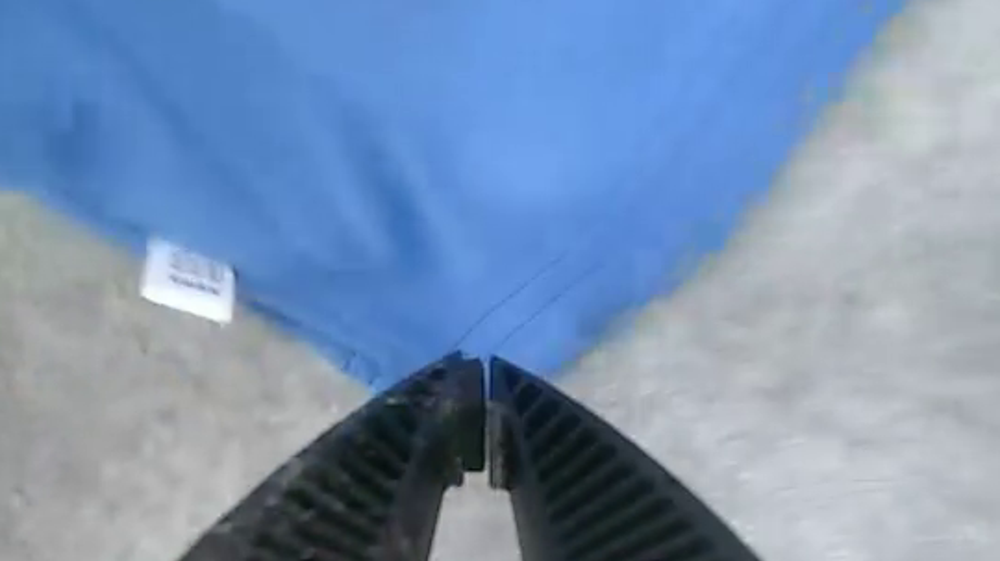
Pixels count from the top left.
Q: Next: overall length of the small white label near x=187, y=282. Use centimeters.
A: Measured end to end, the small white label near x=187, y=282 is approximately 1.9 centimetres.
